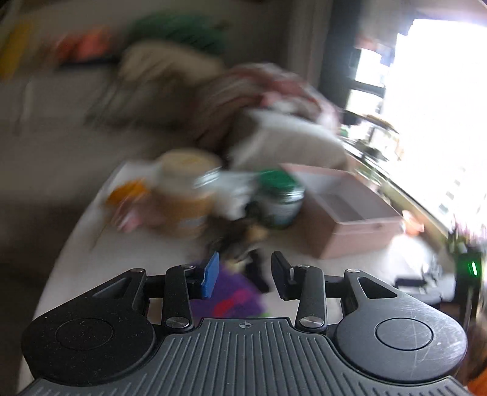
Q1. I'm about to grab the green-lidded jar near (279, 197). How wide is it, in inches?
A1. Maybe 2.8 inches.

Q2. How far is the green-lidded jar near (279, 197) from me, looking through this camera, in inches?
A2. 12.6 inches, roughly.

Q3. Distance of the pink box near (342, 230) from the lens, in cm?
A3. That's 30.5 centimetres.

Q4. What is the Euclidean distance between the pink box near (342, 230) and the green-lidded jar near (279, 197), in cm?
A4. Roughly 10.3 centimetres in a straight line.

